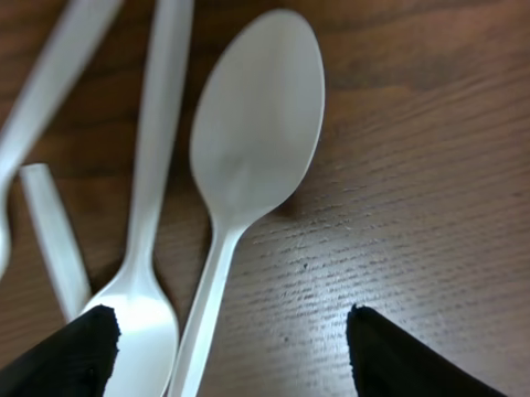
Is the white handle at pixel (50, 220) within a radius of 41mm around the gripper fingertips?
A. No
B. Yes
A.
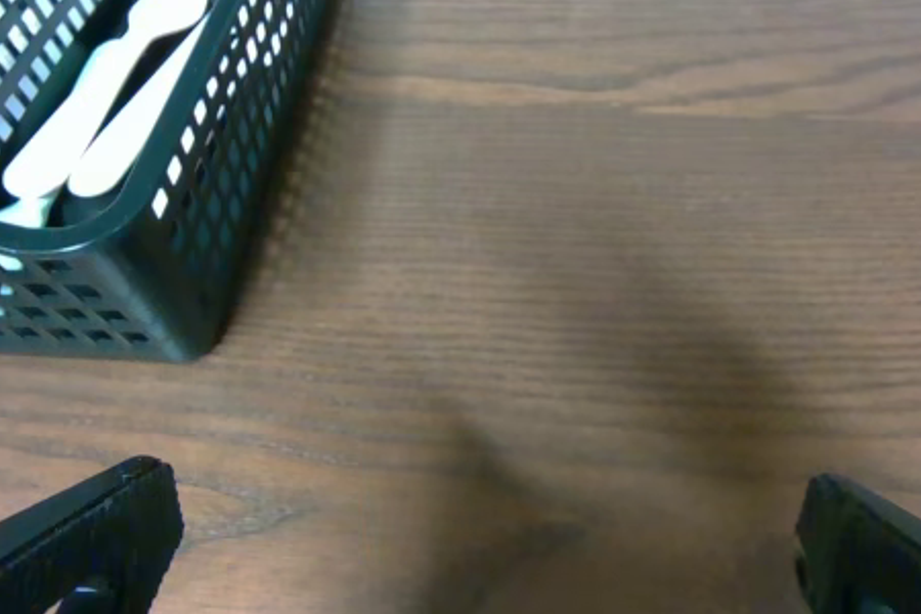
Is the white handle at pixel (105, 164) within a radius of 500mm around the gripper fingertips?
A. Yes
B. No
A.
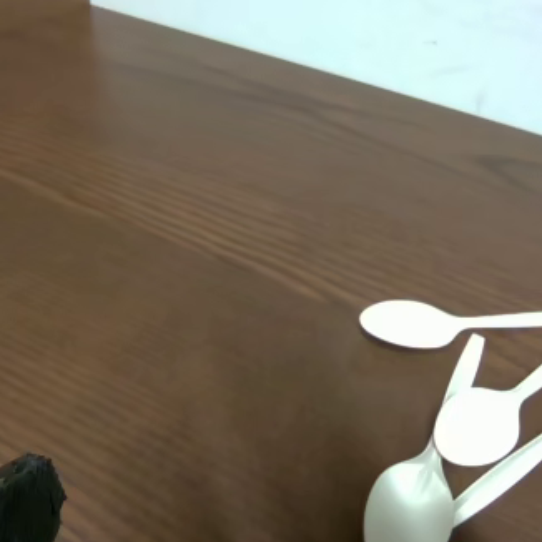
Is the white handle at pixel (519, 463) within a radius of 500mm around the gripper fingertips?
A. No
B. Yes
B.
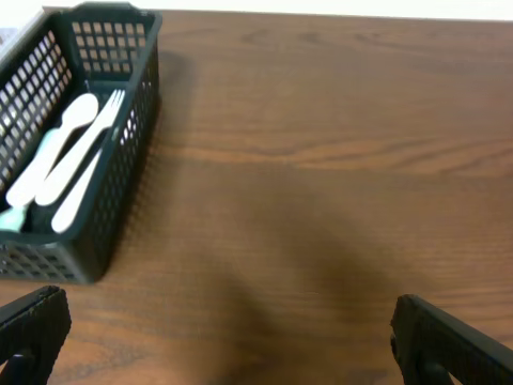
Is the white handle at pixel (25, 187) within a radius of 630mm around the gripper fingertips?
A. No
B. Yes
B.
